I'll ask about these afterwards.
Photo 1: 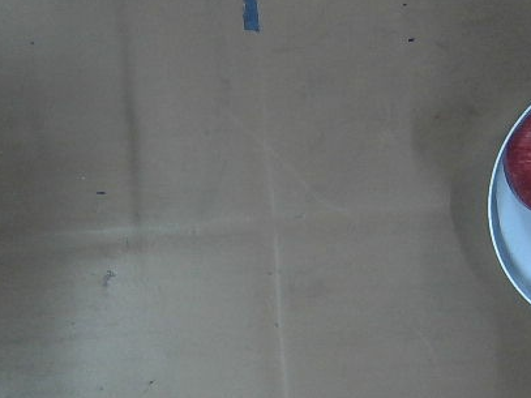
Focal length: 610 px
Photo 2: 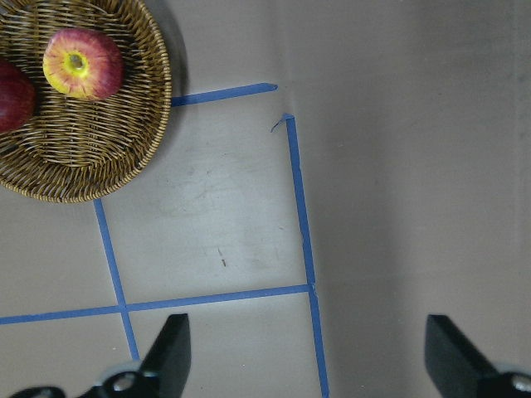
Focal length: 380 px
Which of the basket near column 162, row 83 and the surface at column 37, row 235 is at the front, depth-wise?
basket near column 162, row 83
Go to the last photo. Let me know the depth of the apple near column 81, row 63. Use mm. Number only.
352
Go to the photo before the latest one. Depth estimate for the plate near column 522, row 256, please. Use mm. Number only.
420
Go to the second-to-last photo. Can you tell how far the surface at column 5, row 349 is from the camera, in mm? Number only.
424
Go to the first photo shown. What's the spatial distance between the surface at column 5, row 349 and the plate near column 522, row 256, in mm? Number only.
369
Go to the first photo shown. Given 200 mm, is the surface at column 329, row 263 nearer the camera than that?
no
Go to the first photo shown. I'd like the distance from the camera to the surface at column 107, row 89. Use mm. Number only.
423
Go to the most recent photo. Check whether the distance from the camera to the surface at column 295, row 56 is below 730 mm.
yes
